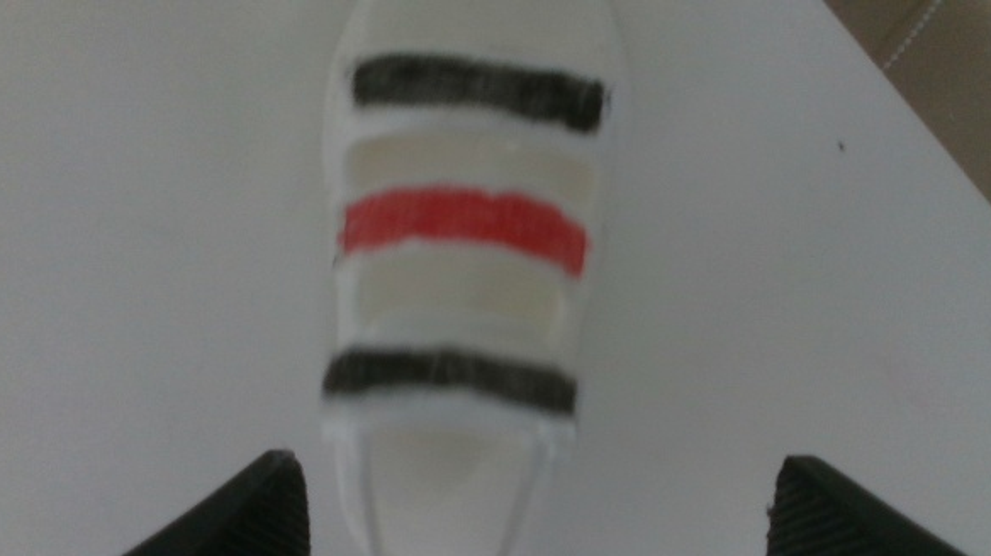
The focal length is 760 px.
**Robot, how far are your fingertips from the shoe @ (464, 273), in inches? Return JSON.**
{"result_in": 1.5}

